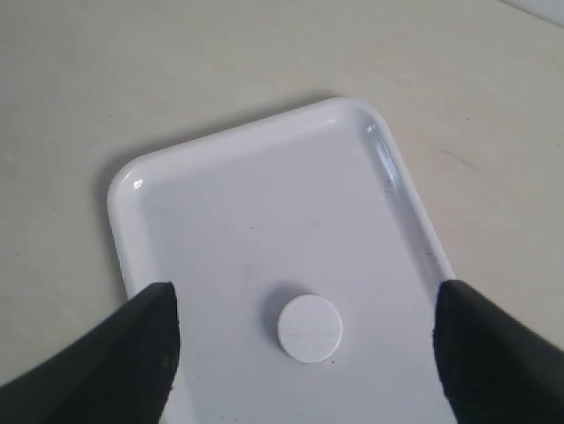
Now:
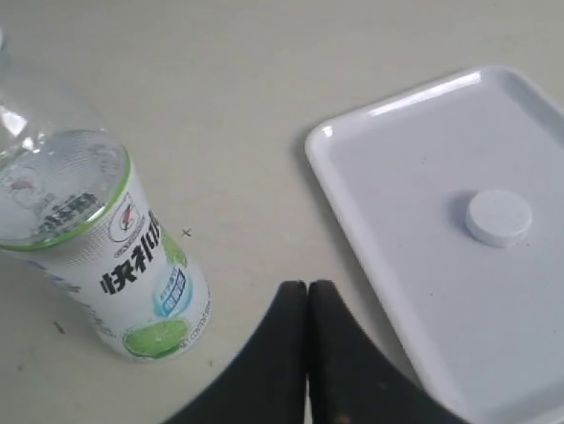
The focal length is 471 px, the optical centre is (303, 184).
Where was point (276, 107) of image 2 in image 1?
[79, 118]
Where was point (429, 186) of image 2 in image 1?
[247, 272]
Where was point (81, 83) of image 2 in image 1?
out of view
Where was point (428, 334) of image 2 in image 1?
out of view
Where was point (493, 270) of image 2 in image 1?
[290, 395]
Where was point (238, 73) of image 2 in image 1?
[33, 45]
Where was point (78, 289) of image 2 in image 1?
out of view
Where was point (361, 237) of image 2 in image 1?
hidden
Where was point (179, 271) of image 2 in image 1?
out of view
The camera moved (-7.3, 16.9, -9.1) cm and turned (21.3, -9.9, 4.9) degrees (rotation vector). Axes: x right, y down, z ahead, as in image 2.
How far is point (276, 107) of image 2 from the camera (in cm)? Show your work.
Same point in image 1: (79, 118)
Lens distortion: small
Without the rotation = (79, 118) rotated by (-21.3, 9.9, -4.9) degrees = (172, 310)
Disparity in y = 310 - 107 = 203 px
Pixels from centre = 310 - 184 = 126 px
Depth = (focal length · move down - pixels from centre · move ahead) / disparity = (471 · 16.9 - 126 · (-9.1)) / 203 = (7959.9 - (-1146.6)) / 203 = 9106.5 / 203 = 44.9 cm
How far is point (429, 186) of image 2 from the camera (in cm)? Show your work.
Same point in image 1: (247, 272)
Lens distortion: small
Without the rotation = (247, 272) rotated by (-21.3, 9.9, -4.9) degrees = (344, 478)
Disparity in y = 478 - 186 = 292 px
Pixels from centre = 478 - 184 = 294 px
Depth = (focal length · move down - pixels from centre · move ahead) / disparity = (471 · 16.9 - 294 · (-9.1)) / 292 = (7959.9 - (-2675.4)) / 292 = 10635.3 / 292 = 36.4 cm
